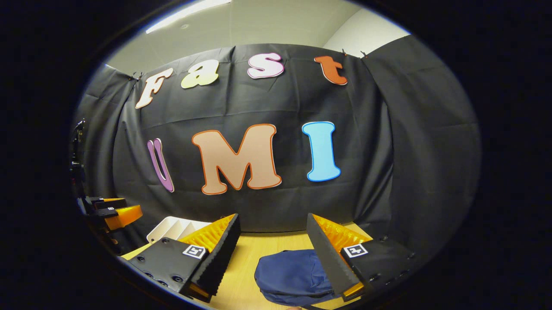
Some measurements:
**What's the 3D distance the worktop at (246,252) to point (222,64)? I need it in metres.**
They're about 1.111 metres apart.

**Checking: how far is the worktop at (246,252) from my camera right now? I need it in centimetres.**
The depth is 49.4 centimetres.

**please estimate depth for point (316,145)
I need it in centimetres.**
59.1 centimetres or so.

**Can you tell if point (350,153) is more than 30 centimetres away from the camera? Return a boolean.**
True

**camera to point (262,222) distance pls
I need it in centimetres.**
62.5 centimetres from the camera.

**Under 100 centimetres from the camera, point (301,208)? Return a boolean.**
True

